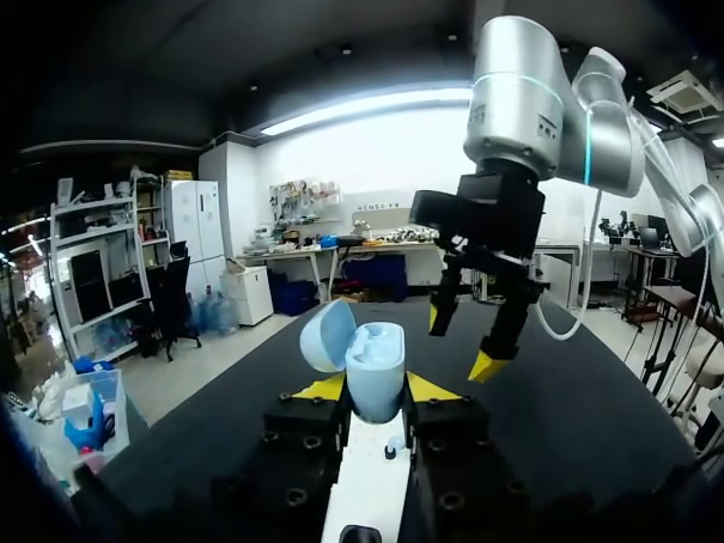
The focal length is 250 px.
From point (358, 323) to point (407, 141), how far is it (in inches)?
115.64

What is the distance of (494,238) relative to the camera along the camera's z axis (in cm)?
17.2

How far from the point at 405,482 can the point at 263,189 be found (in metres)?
4.098

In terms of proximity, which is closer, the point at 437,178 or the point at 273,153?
the point at 437,178

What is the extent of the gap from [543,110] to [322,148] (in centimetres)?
355.5

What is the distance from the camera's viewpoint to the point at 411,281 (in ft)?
10.147

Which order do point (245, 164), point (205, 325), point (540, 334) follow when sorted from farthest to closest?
point (245, 164) > point (205, 325) > point (540, 334)

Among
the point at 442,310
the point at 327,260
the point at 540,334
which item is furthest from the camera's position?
the point at 327,260

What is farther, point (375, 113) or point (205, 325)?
point (375, 113)

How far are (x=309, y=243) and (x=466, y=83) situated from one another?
2827mm

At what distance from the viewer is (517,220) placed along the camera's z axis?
0.171 meters

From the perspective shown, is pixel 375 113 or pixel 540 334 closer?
pixel 540 334

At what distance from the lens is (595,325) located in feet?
4.978

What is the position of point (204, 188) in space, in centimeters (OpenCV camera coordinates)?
(-218.9, -114.9, 285.1)

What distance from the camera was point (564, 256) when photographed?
1767 mm

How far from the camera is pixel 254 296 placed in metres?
2.631

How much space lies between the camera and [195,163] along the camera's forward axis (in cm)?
329.7

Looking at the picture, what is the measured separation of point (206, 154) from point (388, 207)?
3066mm

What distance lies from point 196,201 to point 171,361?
6.704 feet

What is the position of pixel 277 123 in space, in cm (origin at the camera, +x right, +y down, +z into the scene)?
(-116.3, -196.8, 282.1)

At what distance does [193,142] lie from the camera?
290.3cm

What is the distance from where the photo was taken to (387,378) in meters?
0.105

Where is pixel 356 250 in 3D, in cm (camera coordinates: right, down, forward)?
(-6.5, -22.4, 269.6)
